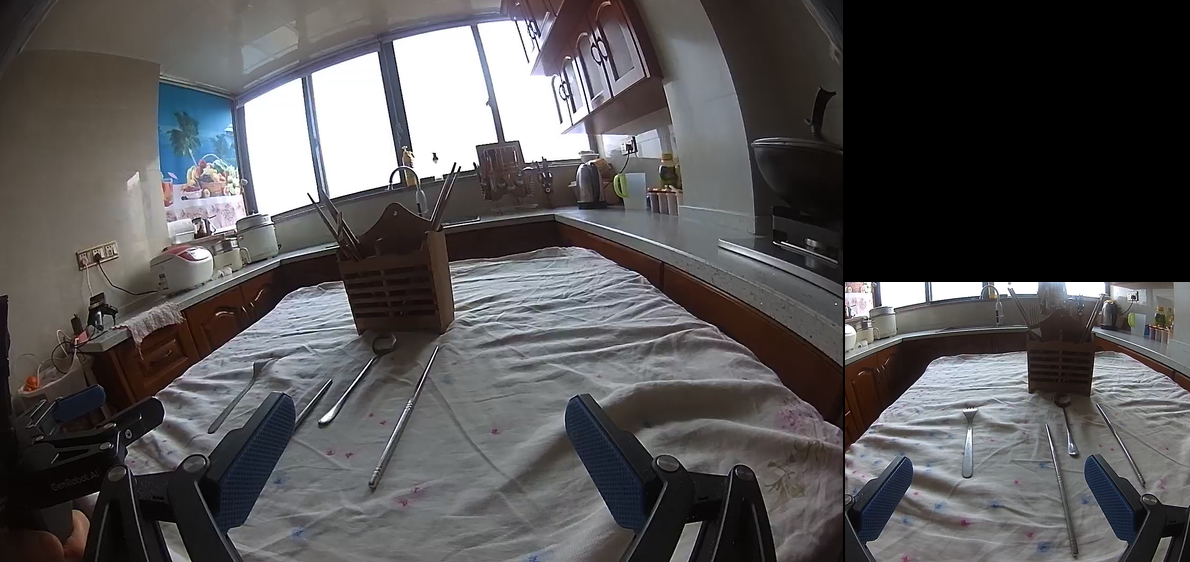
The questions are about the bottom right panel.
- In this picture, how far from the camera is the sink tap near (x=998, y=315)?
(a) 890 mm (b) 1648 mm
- (b) 1648 mm
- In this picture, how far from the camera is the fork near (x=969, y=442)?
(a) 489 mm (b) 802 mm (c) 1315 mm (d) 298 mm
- (d) 298 mm
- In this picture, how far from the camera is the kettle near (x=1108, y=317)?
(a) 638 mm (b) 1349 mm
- (b) 1349 mm
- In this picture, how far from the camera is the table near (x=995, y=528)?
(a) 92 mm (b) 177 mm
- (b) 177 mm
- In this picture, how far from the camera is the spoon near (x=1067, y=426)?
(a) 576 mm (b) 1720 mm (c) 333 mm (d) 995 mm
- (c) 333 mm
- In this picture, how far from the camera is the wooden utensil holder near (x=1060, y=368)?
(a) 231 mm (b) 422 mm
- (b) 422 mm
